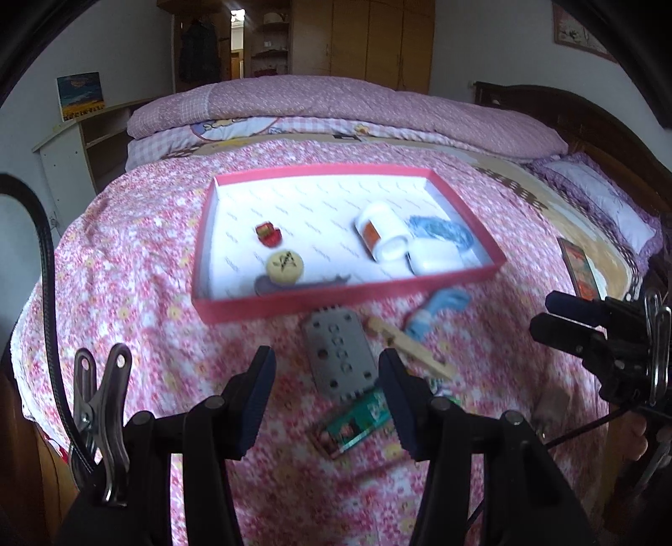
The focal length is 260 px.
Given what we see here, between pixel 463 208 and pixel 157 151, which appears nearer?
pixel 463 208

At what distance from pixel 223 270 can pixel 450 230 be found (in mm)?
234

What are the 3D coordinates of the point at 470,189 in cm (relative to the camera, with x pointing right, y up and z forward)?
(24.2, 16.3, 36.0)

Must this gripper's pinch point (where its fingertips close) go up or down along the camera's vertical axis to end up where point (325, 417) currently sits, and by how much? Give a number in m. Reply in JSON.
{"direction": "down", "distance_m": 0.048}

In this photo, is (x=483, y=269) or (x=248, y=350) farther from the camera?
(x=483, y=269)

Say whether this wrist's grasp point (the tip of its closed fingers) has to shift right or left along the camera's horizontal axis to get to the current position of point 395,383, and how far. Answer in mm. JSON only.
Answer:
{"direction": "right", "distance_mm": 27}

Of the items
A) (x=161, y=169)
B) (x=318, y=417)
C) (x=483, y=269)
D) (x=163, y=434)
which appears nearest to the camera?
(x=163, y=434)

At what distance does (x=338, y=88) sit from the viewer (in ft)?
2.13

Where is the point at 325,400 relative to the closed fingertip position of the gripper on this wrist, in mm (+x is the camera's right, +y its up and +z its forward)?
(0, -39, 26)

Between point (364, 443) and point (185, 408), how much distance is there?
11.7cm

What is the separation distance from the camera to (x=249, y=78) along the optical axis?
64.6 centimetres

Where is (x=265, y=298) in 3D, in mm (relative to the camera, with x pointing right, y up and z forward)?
(-39, -8, 167)

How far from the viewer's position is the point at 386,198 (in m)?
0.30

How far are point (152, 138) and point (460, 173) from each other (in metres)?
0.89

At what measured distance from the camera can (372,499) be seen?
116 millimetres

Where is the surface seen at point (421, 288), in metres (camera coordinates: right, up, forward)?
(0.080, -0.001, 0.204)

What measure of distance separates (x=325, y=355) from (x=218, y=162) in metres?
0.40

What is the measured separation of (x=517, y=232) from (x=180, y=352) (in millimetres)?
426

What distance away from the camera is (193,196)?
279 millimetres

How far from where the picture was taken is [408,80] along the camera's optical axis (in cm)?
217.4

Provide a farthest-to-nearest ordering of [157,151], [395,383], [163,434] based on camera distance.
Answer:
1. [157,151]
2. [395,383]
3. [163,434]

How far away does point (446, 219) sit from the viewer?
28.7 cm

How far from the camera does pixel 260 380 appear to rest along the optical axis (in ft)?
0.31

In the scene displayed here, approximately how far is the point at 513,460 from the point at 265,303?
0.531ft

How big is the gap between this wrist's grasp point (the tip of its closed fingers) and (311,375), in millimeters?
45

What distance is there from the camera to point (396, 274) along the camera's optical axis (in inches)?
8.84

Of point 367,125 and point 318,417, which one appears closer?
point 318,417
